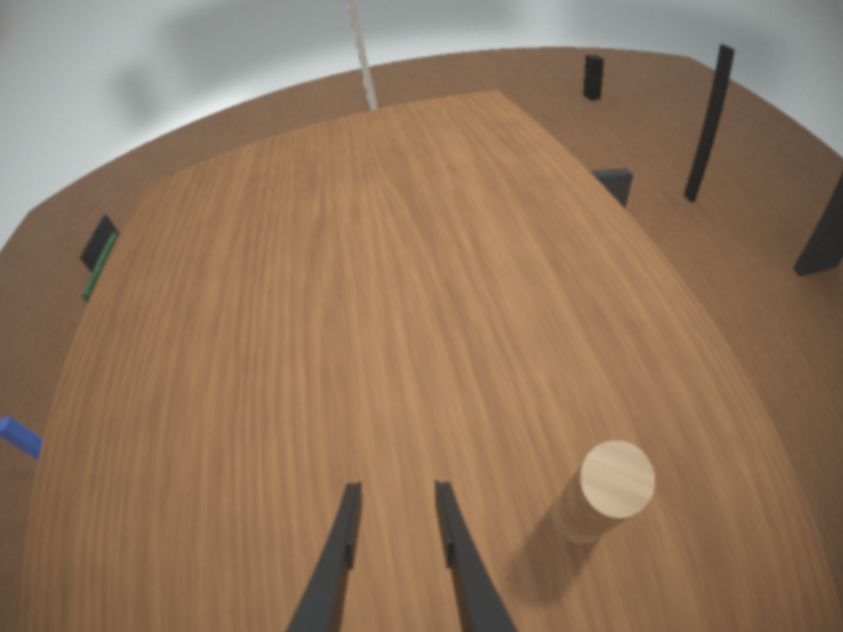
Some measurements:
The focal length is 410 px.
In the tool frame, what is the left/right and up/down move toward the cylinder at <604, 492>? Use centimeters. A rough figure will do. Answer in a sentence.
Slide 8 cm to the right and 3 cm down.

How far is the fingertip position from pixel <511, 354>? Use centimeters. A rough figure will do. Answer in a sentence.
The fingertips are 18 cm from pixel <511, 354>.

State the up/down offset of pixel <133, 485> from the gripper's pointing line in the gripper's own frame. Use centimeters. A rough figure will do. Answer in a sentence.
Shift 8 cm down to line up.

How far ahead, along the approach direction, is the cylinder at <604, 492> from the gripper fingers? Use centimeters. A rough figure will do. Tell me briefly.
Still 4 cm.

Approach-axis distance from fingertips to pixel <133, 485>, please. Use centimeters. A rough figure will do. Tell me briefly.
14 cm from the fingertips.

